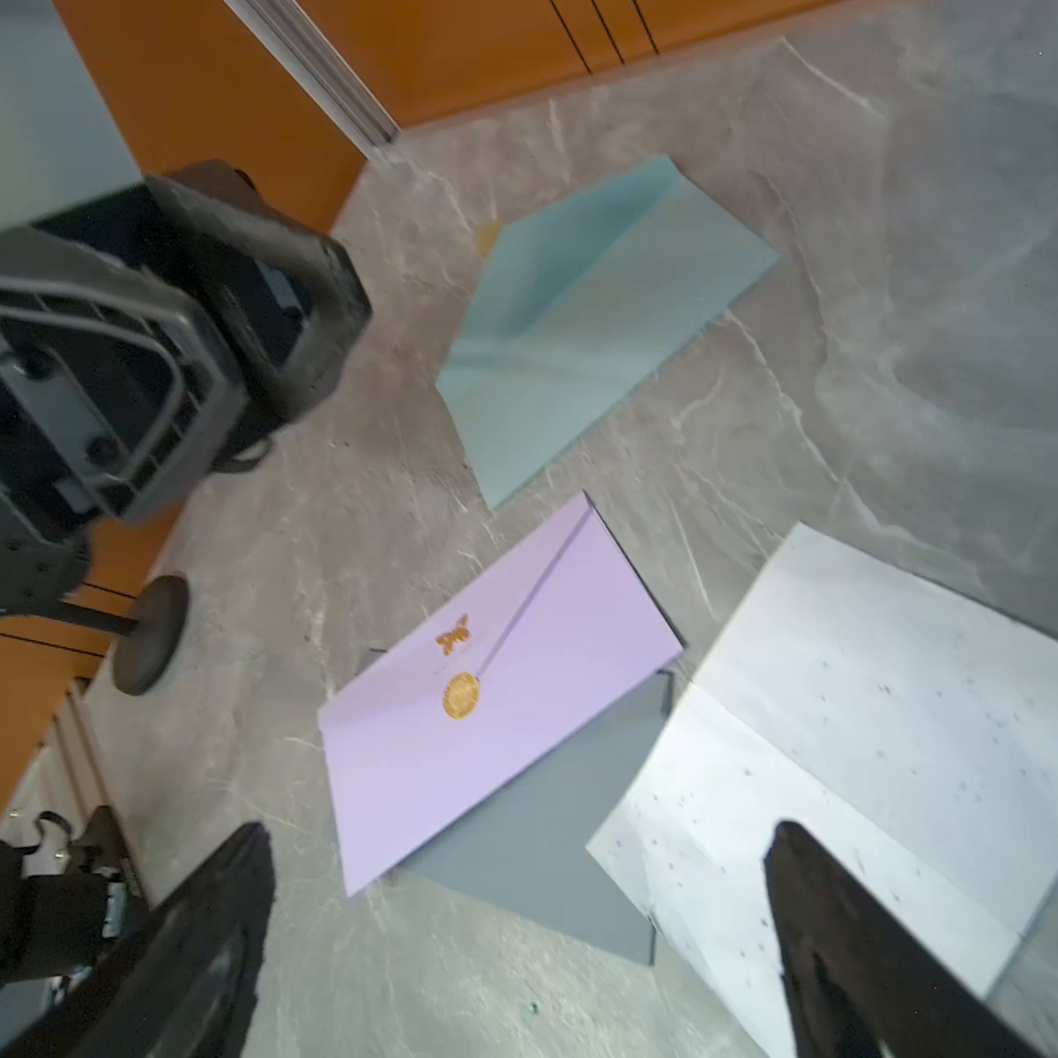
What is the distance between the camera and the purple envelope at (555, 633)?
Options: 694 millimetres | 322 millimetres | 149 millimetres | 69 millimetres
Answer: 322 millimetres
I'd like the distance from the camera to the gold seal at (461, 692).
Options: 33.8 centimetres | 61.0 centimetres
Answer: 33.8 centimetres
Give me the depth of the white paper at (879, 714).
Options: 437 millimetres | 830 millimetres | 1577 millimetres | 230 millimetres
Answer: 230 millimetres
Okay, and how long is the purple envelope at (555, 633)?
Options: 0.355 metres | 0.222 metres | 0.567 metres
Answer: 0.222 metres
